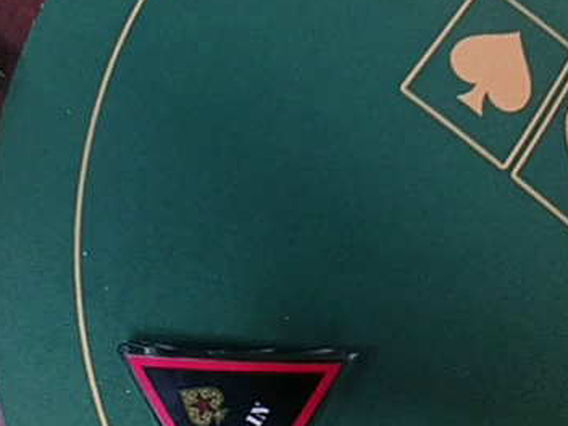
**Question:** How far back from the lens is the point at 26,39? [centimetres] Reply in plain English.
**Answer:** The point at 26,39 is at a depth of 17.4 centimetres.

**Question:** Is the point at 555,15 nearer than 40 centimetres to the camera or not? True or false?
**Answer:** true

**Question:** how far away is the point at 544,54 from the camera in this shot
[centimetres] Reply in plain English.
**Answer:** The distance between the lens and the point at 544,54 is 17.0 centimetres.

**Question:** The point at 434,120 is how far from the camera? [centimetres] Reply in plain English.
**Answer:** The estimated depth of the point at 434,120 from the camera is 16.7 centimetres.

